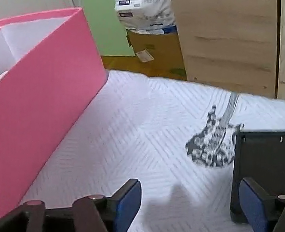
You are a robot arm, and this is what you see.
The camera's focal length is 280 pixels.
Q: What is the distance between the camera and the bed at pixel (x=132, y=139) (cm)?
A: The distance from the camera to the bed at pixel (x=132, y=139) comes out to 29.5cm.
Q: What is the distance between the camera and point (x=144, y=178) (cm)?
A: The distance from the camera to point (x=144, y=178) comes out to 25.5cm.
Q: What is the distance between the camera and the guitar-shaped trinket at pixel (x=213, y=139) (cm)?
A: The distance from the camera to the guitar-shaped trinket at pixel (x=213, y=139) comes out to 26.6cm.
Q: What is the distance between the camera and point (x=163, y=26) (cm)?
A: The distance from the camera to point (x=163, y=26) comes out to 142.2cm.
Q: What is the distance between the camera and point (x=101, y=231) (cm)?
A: The distance from the camera to point (x=101, y=231) comes out to 7.5cm.
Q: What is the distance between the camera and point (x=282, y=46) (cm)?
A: The distance from the camera to point (x=282, y=46) comes out to 101.0cm.
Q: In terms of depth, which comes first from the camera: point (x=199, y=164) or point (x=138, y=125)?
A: Looking at point (x=199, y=164) and point (x=138, y=125), the camera sits closer to point (x=199, y=164).
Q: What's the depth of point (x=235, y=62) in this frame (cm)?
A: Measured from the camera, point (x=235, y=62) is 120.5cm away.
